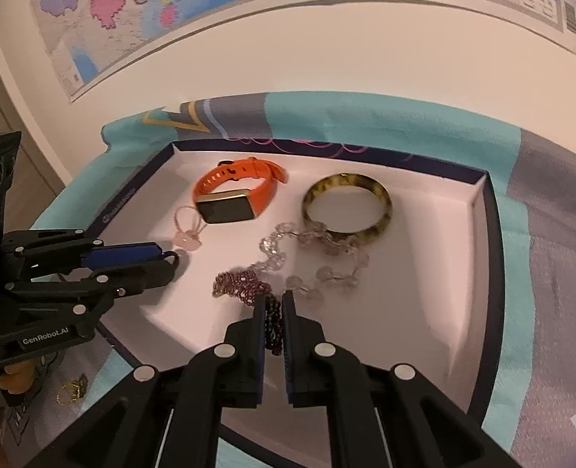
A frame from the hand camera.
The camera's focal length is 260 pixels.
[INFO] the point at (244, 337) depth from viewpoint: 3 in
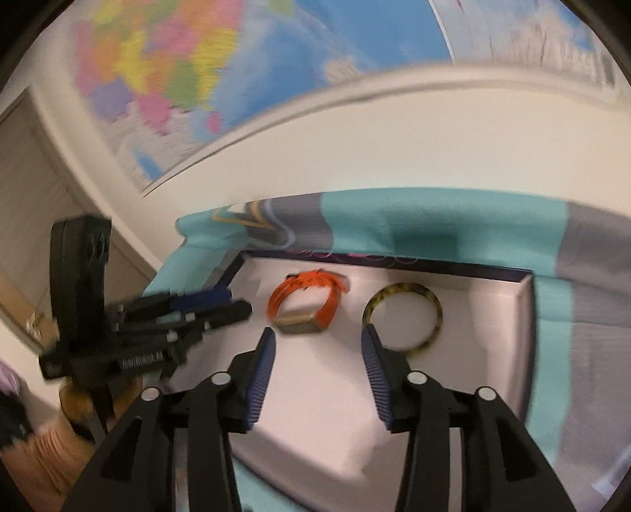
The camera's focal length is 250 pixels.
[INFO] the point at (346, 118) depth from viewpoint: 8 in
